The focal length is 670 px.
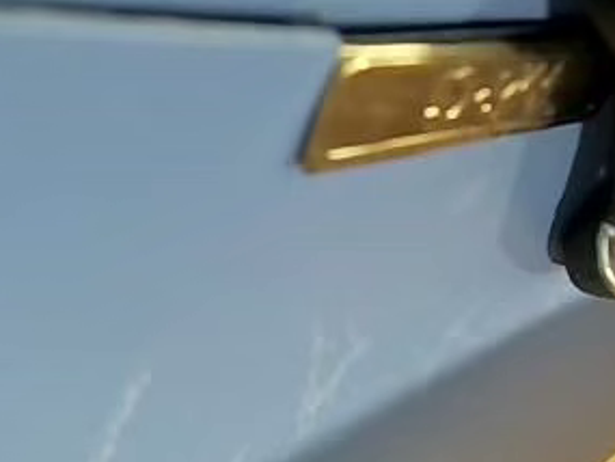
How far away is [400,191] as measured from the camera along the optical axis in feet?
0.244

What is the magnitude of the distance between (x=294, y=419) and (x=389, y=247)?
2.9 cm

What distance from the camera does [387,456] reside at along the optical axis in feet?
0.359

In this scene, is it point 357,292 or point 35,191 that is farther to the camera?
point 357,292

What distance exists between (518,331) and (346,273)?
1.58 inches

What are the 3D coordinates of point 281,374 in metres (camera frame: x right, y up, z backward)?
(-0.003, -0.018, -0.086)

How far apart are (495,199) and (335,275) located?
2.3 centimetres

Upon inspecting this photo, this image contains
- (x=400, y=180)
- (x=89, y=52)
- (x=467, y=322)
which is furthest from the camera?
(x=467, y=322)

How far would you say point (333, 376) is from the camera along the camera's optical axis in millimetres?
91

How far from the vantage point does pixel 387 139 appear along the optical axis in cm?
6.8

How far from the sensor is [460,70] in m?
0.066

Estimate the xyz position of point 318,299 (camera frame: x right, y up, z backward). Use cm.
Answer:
(0.1, -0.8, -8.0)

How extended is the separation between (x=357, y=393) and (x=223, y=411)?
21mm

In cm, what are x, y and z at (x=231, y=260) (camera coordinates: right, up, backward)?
(-0.8, -0.3, -7.1)

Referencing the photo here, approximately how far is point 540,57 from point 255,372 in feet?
0.162

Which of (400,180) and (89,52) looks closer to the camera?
(89,52)

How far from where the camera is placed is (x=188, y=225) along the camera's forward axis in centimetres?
6.5

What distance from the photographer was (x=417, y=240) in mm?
81

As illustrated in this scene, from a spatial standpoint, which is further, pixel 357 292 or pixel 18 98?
pixel 357 292

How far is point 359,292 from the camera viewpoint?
83 mm

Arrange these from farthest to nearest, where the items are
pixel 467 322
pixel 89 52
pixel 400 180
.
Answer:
pixel 467 322
pixel 400 180
pixel 89 52

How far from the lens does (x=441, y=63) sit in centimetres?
6.4

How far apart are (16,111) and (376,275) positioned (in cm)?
4.5
